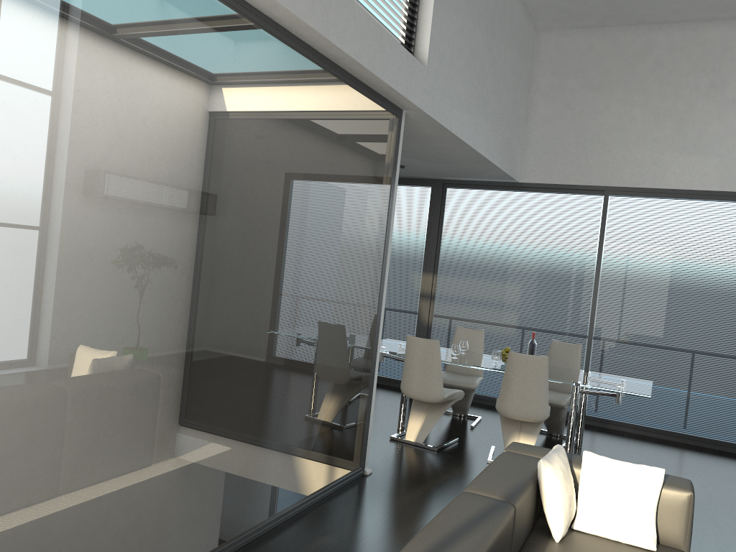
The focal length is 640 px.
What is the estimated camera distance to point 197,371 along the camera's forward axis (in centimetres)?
290

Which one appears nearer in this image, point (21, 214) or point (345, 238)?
point (21, 214)

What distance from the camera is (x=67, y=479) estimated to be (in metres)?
2.31

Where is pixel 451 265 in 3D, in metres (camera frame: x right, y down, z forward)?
(1.04, -0.13, 7.95)

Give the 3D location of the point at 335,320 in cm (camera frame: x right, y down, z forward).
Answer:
(-21, 28, 406)

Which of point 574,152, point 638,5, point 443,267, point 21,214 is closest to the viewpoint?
point 21,214

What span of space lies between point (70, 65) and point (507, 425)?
177 inches

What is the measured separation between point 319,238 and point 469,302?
4.38 m

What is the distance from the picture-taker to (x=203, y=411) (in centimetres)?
296

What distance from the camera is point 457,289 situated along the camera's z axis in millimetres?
7929

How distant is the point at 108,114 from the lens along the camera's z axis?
2.30 m

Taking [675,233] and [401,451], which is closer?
[401,451]

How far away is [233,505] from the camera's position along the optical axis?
3.27 metres

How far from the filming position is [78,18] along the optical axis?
215 centimetres

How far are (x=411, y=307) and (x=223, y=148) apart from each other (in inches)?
217

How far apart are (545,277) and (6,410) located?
630 cm

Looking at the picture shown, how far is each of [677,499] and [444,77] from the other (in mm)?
3349

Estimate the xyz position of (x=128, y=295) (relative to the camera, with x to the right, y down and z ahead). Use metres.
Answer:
(-0.93, 0.08, 2.48)

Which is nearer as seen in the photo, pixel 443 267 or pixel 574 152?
pixel 574 152

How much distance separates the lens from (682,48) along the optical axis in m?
6.90

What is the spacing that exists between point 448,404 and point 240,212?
11.1 ft

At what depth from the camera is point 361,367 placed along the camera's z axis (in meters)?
4.49

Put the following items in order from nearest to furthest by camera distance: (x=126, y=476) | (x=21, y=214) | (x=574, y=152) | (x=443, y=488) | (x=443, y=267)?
(x=21, y=214), (x=126, y=476), (x=443, y=488), (x=574, y=152), (x=443, y=267)
